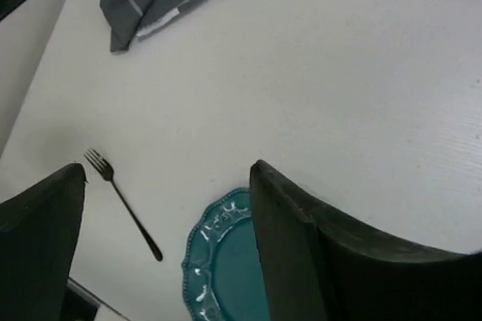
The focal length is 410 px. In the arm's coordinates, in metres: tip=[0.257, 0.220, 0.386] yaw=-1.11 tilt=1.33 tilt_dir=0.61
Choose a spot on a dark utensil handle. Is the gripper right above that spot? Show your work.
Dark utensil handle: at (156, 252)
Where the gripper would land: (357, 249)
Gap right in the picture ≈ -0.257 m
Gap up in the picture ≈ 0.014 m
Picture right, in the arm's axes = (cos(yaw), sin(yaw)) = (cos(-1.11), sin(-1.11)) = (0.445, -0.896)
Picture up, in the arm's axes = (-sin(yaw), cos(yaw)) = (0.896, 0.445)
Move = gap right × picture right + gap up × picture up = -0.257 × (0.445, -0.896) + 0.014 × (0.896, 0.445) = (-0.102, 0.237) m
Target = tip + move = (0.257, 0.220) + (-0.102, 0.237) = (0.155, 0.457) m
Distance to move = √((-0.102)² + 0.237²) = 0.258 m
Lined up (within 0.02 m)? 0.258 ≥ 0.02, so no
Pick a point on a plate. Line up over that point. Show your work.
Plate: at (225, 299)
Where the gripper would land: (357, 249)
Gap right in the picture ≈ -0.154 m
Gap up in the picture ≈ -0.047 m
Picture right, in the arm's axes = (cos(yaw), sin(yaw)) = (cos(-1.11), sin(-1.11)) = (0.445, -0.896)
Picture up, in the arm's axes = (-sin(yaw), cos(yaw)) = (0.896, 0.445)
Move = gap right × picture right + gap up × picture up = -0.154 × (0.445, -0.896) + (-0.047) × (0.896, 0.445) = (-0.111, 0.117) m
Target = tip + move = (0.257, 0.220) + (-0.111, 0.117) = (0.146, 0.337) m
Distance to move = √((-0.111)² + 0.117²) = 0.161 m
Lined up before the move (within 0.02 m)? 0.161 ≥ 0.02, so no
